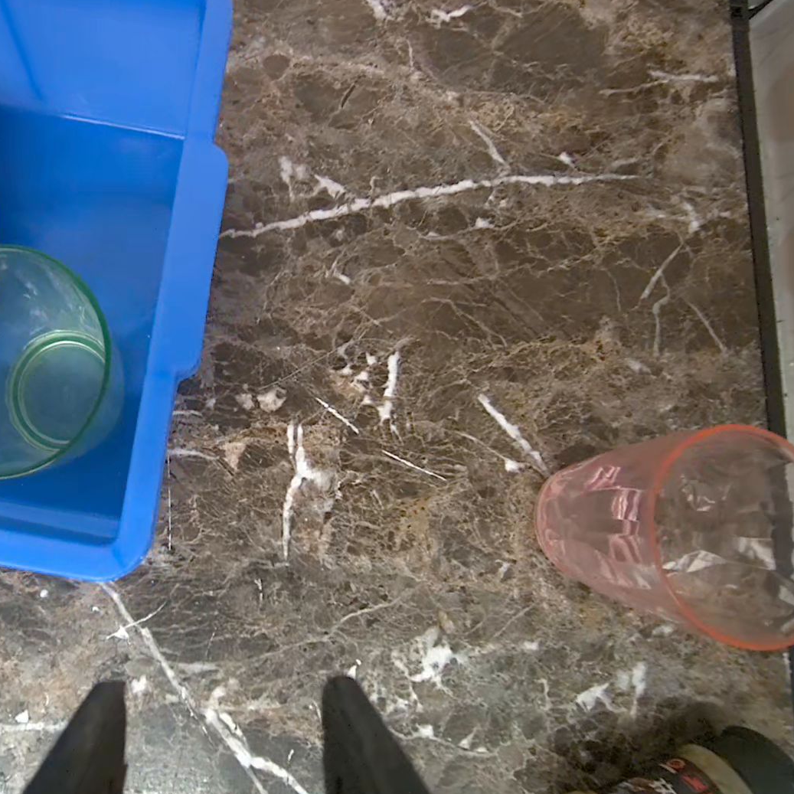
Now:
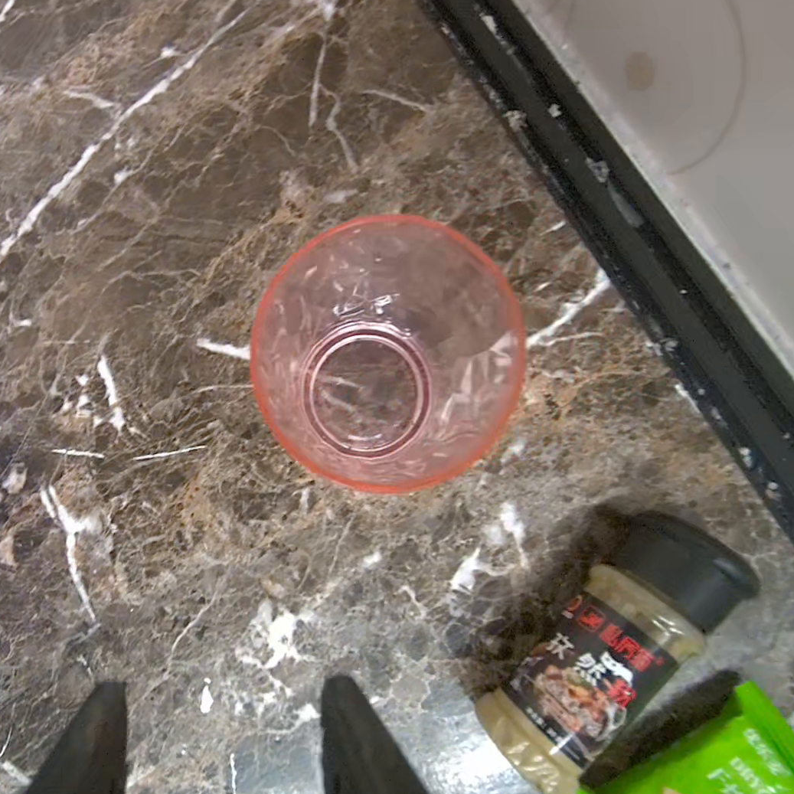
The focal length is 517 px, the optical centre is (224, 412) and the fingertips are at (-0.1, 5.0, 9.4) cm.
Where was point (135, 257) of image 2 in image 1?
[461, 294]
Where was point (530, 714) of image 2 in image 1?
out of view
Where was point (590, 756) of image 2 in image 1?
out of view
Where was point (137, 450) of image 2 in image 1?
[388, 446]
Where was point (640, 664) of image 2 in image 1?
out of view
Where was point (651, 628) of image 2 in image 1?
out of view
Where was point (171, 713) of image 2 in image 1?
[315, 670]
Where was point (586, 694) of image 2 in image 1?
out of view
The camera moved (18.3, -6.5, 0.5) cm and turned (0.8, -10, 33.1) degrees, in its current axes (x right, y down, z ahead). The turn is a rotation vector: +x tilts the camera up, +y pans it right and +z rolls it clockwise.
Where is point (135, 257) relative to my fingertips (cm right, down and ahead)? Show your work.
Match in image 1: (461, 294)
Lens distortion: small
Without the rotation = (461, 294) rotated by (-0.8, 10, -33.1) degrees = (460, 146)
Disparity in x = 460 - 135 = 325 px
Pixels from centre = 460 - 224 = 236 px
Depth = (focal length × move right - pixels from centre × move ahead) / disparity = (517 × 18.3 - 236 × 0.5) / 325 = (9461.1 - 118) / 325 = 9343.1 / 325 = 28.7 cm
Right of the camera ≈ -5.0 cm
Down from the camera ≈ -8.1 cm
From the fingertips = (right, down, depth) - fingertips = (-5.0, -8.1, 28.7) - (-0.1, 5.0, 9.4) = (-4.9, -13.1, 19.3) cm
Between the fingers? no
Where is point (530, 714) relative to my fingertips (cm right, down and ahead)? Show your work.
Match in image 1: out of view, so can't triangulate
Estimated depth ≈ 19.2 cm
Right of the camera ≈ 11.4 cm
Down from the camera ≈ 10.6 cm
From the fingertips = (right, down, depth) - fingertips = (11.4, 10.6, 19.2) - (-0.1, 5.0, 9.4) = (11.5, 5.6, 9.8) cm
Between the fingers? no
